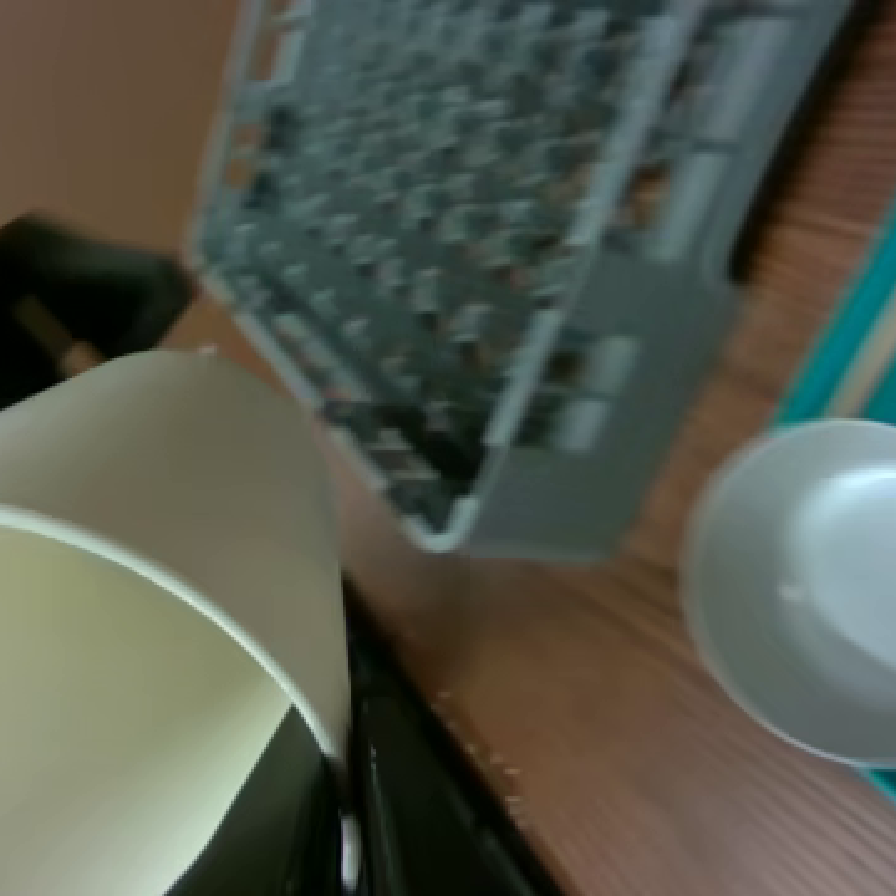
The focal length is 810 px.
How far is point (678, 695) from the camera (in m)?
0.39
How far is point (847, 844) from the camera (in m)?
0.32
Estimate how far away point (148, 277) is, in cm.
26.3
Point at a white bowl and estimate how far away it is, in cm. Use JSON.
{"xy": [867, 601], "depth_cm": 31.5}
